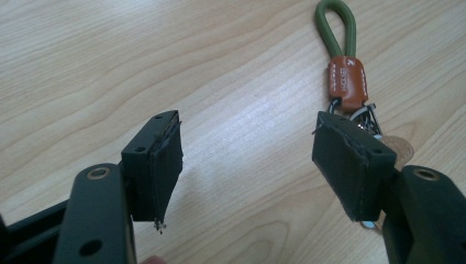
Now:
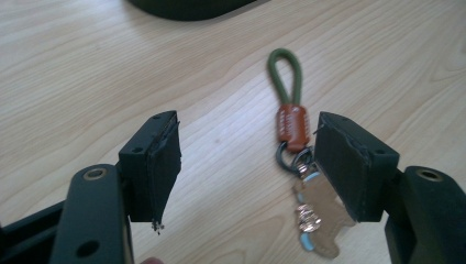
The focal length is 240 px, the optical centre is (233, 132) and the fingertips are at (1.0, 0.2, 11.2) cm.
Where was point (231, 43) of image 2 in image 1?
out of view
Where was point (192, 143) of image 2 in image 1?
[226, 96]
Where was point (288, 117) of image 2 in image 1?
[342, 71]
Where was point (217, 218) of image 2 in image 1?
[255, 181]
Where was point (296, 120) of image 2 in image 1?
[351, 75]
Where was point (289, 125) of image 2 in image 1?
[343, 80]
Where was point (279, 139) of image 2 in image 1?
[330, 96]
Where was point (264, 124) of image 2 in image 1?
[312, 79]
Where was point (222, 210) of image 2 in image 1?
[262, 173]
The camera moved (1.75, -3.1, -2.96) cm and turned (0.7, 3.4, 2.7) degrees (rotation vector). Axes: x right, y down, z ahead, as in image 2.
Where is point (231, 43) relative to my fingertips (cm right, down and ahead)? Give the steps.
In image 1: out of view, so can't triangulate
Depth by eye ~ 23.4 cm
Right of the camera = (x - centre x) * depth / focal length = (231 - 233) * 23.4 / 240 = -0.2 cm
Down from the camera = (y - centre y) * depth / focal length = (43 - 132) * 23.4 / 240 = -8.7 cm
Offset = (right, down, depth) - fingertips = (-0.2, -8.7, 23.4) - (1.0, 0.2, 11.2) = (-1.2, -8.9, 12.2) cm
Between the fingers? no
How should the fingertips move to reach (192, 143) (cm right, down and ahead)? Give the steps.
In image 1: (226, 96)
Lens distortion: small
Without the rotation = (226, 96) rotated by (-0.7, -3.4, -2.7) degrees = (210, 100)
Parallax in y = 100 - 143 = -43 px
Pixels from centre = 100 - 132 = -32 px
Depth = (focal length * move down - pixels from centre * move ahead) / parallax = (240 * (-3.1) - (-32) * (-2.96)) / (-43) = (-744 - 94.72) / (-43) = -838.72 / (-43) = 19.5 cm
Right of the camera = (x - centre x) * depth / focal length = (192 - 233) * 19.5 / 240 = -3.3 cm
Down from the camera = (y - centre y) * depth / focal length = (143 - 132) * 19.5 / 240 = 0.9 cm
Offset = (right, down, depth) - fingertips = (-3.3, 0.9, 19.5) - (1.0, 0.2, 11.2) = (-4.3, 0.7, 8.3) cm
Between the fingers? no
